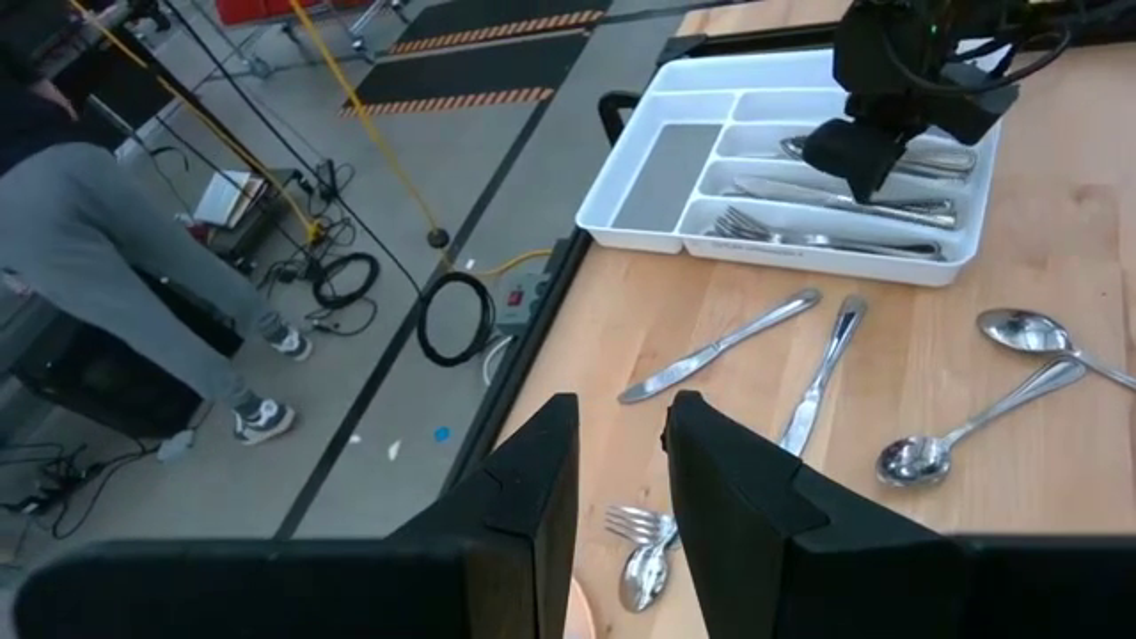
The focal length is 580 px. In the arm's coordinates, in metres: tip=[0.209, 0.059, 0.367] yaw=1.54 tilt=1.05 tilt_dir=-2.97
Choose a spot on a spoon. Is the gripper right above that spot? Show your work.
Spoon: pixel (913, 462)
Going straight down, the gripper lands: below the image
Gap right in the image ≈ 0.128 m
Gap up in the image ≈ 0.129 m
Image right, in the arm's axes = (cos(yaw), sin(yaw)) = (cos(1.54), sin(1.54)) = (0.031, 1.000)
Image up, in the arm's axes = (-sin(yaw), cos(yaw)) = (-1.000, 0.031)
Move = gap right × image right + gap up × image up = 0.128 × (0.031, 1.000) + 0.129 × (-1.000, 0.031) = (-0.125, 0.132) m
Goal = tip + move = (0.209, 0.059) + (-0.125, 0.132) = (0.084, 0.191) m
Distance to move = √((-0.125)² + 0.132²) = 0.182 m
Lined up (within 0.02 m)? 0.182 ≥ 0.02, so no
